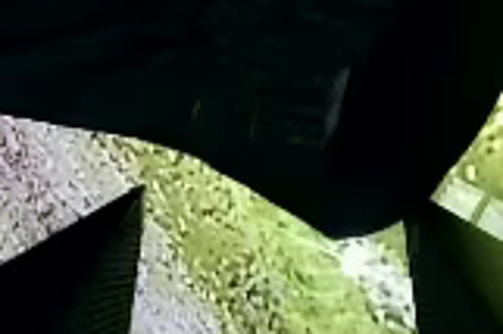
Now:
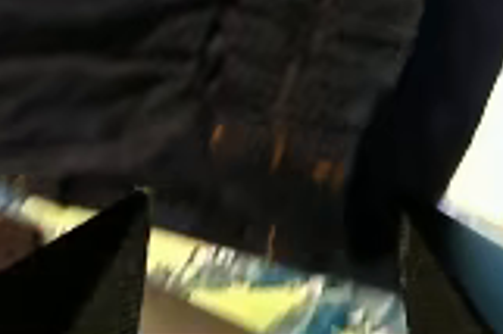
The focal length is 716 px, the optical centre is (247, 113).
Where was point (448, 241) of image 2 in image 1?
on the gripper
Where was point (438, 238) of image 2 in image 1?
on the gripper
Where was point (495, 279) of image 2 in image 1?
on the gripper
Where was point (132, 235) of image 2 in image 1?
on the gripper
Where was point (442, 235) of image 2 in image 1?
on the gripper
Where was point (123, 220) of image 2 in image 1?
on the gripper
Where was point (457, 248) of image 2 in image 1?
on the gripper
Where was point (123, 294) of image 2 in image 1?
on the gripper
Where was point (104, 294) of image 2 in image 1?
on the gripper
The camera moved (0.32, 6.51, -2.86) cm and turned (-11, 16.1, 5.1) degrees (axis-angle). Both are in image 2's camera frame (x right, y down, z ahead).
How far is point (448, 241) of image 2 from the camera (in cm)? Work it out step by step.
Same point in image 1: it moves with the camera, so can't triangulate
Depth by eye ≈ 13.6 cm
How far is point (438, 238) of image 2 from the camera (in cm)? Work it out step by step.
Same point in image 1: it moves with the camera, so can't triangulate
Depth by eye ≈ 13.8 cm
